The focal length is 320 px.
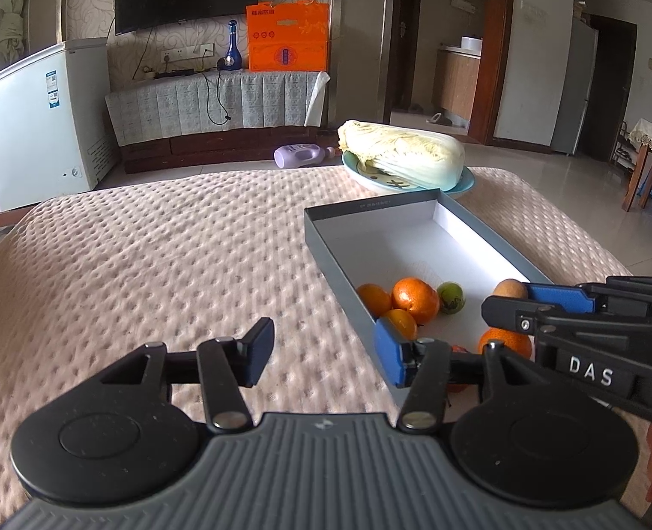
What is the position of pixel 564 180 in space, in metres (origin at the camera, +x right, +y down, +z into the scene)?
(1.965, -0.667, 2.025)

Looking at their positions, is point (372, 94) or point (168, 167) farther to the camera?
point (372, 94)

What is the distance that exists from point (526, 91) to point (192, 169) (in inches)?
105.20

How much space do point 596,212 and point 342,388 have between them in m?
2.488

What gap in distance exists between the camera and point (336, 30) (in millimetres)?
1602

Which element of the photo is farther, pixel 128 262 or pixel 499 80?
pixel 499 80

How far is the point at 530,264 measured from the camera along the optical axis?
258mm

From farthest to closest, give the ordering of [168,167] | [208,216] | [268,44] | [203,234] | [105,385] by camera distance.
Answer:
[168,167] → [268,44] → [208,216] → [203,234] → [105,385]

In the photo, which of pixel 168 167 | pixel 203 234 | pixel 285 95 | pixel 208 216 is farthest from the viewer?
pixel 168 167

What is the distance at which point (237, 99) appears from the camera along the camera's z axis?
1.448m

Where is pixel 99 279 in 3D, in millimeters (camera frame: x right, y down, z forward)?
(-240, 18, 278)

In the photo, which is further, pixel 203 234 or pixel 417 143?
pixel 417 143

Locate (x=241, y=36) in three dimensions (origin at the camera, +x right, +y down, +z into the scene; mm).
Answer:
(-506, -1353, 1498)

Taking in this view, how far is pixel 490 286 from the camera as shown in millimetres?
293

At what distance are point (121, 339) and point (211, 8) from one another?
1.974m

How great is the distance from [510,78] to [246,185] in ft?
8.558

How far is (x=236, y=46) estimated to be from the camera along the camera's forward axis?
1498 mm

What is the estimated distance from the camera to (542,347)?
11.2 centimetres

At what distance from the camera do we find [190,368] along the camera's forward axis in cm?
9.1

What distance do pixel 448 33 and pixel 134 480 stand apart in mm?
3904

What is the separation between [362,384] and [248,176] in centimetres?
36.6

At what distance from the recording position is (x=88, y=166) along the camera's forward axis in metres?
1.308

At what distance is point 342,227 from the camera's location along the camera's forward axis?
1.108 ft
